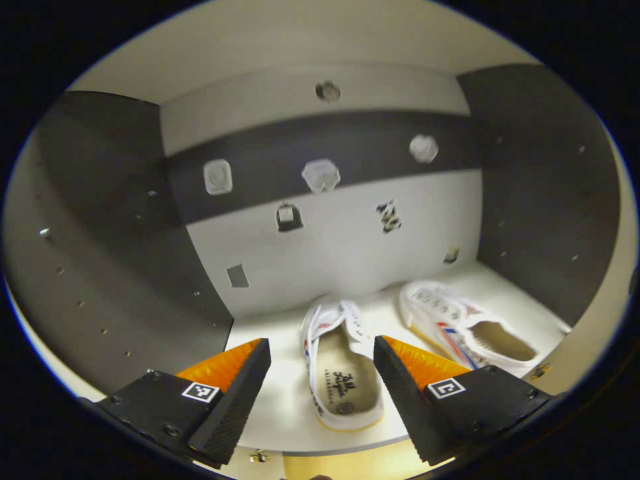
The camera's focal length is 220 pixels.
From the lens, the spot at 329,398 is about 17.0cm away.
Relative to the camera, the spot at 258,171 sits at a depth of 24.9cm.
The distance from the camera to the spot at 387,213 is 29.3cm.
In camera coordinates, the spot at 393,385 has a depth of 8.8cm.
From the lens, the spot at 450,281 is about 33.0cm away.
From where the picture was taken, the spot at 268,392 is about 19.1cm away.
